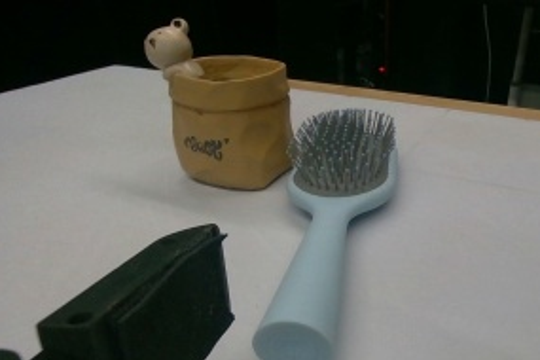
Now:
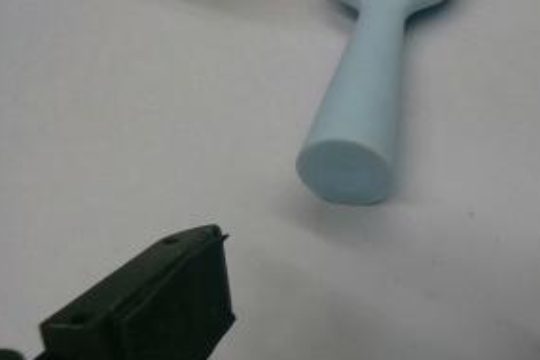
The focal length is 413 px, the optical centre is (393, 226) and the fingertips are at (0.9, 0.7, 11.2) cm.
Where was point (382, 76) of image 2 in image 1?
[326, 269]
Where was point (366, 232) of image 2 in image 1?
out of view
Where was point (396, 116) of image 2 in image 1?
[338, 300]
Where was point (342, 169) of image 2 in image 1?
[290, 344]
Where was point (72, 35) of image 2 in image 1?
[71, 232]
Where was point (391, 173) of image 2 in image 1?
[331, 348]
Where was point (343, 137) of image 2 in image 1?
[293, 319]
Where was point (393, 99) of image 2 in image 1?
[335, 287]
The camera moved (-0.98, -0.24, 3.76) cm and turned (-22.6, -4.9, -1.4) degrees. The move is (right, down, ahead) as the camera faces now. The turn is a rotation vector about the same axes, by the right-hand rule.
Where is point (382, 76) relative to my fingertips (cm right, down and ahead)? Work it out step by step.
Match in image 1: (326, 269)
Lens distortion: small
With the camera's turn undone = (326, 269) rotated by (22.6, 4.9, 1.4) degrees = (361, 101)
Parallax in y = 101 - 76 = 25 px
Pixels from centre = 101 - 226 = -125 px
Depth = (focal length * move down - pixels from centre * move ahead) / parallax = (413 * (-0.24) - (-125) * 3.76) / 25 = (-99.12 - (-470)) / 25 = 370.88 / 25 = 14.8 cm
Right of the camera = (x - centre x) * depth / focal length = (382 - 393) * 14.8 / 413 = -0.4 cm
Down from the camera = (y - centre y) * depth / focal length = (76 - 226) * 14.8 / 413 = -5.4 cm
From the fingertips = (right, down, depth) - fingertips = (-0.4, -5.4, 14.8) - (0.9, 0.7, 11.2) = (-1.3, -6.1, 3.6) cm
Is that point where the fingertips would close? no
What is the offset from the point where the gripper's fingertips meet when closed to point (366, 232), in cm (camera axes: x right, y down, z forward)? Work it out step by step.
Match in image 1: out of view, so can't triangulate
Depth ≈ 13.5 cm
Right of the camera = (x - centre x) * depth / focal length = (366 - 393) * 13.5 / 413 = -0.9 cm
Down from the camera = (y - centre y) * depth / focal length = (232 - 226) * 13.5 / 413 = 0.2 cm
From the fingertips = (right, down, depth) - fingertips = (-0.9, 0.2, 13.5) - (0.9, 0.7, 11.2) = (-1.8, -0.5, 2.3) cm
Is that point where the fingertips would close? no
